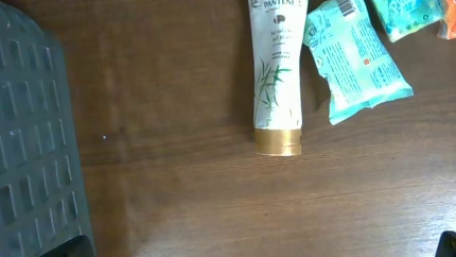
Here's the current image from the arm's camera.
Which side should I shove the teal wipes packet seen at x=357, y=68 from, left or right, so it slides out of the frame across the more distant side edge?
A) left
B) right

B

In the camera's view, which direction should the gripper travel to get farther from the teal wipes packet seen at x=357, y=68, right or left?
A) left
B) right

A

